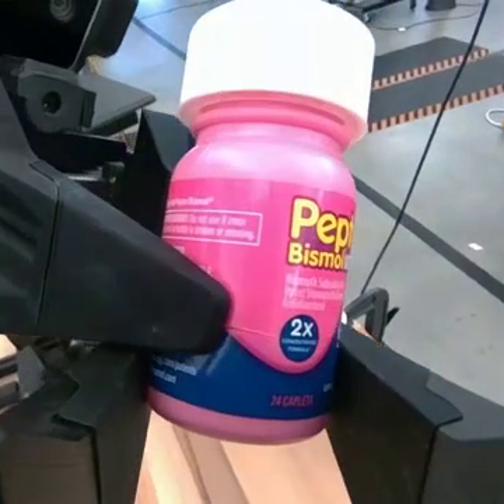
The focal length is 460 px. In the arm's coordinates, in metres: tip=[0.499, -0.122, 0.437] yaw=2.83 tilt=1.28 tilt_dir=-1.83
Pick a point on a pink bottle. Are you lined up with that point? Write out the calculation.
Pink bottle: pixel (276, 81)
Where the gripper would land if it went straight down: (237, 330)
Error right in the picture: about 0.013 m
Error up in the picture: about 0.006 m
Picture right, in the arm's axes = (cos(yaw), sin(yaw)) = (cos(2.83), sin(2.83)) = (-0.952, 0.307)
Picture up, in the arm's axes = (-sin(yaw), cos(yaw)) = (-0.307, -0.952)
Move = error right * picture right + error up * picture up = 0.013 * (-0.952, 0.307) + 0.006 * (-0.307, -0.952) = (-0.014, -0.002) m
Target = tip + move = (0.499, -0.122) + (-0.014, -0.002) = (0.485, -0.124) m
Distance to move = sqrt((-0.014)^2 + (-0.002)^2) = 0.014 m
Lined up (within 0.02 m)? 0.014 < 0.02, so yes
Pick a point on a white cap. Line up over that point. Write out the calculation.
White cap: pixel (286, 46)
Where the gripper would land if it went straight down: (237, 330)
Error right in the picture: about 0.015 m
Error up in the picture: about 0.011 m
Picture right, in the arm's axes = (cos(yaw), sin(yaw)) = (cos(2.83), sin(2.83)) = (-0.952, 0.307)
Picture up, in the arm's axes = (-sin(yaw), cos(yaw)) = (-0.307, -0.952)
Move = error right * picture right + error up * picture up = 0.015 * (-0.952, 0.307) + 0.011 * (-0.307, -0.952) = (-0.018, -0.006) m
Target = tip + move = (0.499, -0.122) + (-0.018, -0.006) = (0.481, -0.128) m
Distance to move = sqrt((-0.018)^2 + (-0.006)^2) = 0.019 m
Lined up already (within 0.02 m)? 0.019 < 0.02, so yes
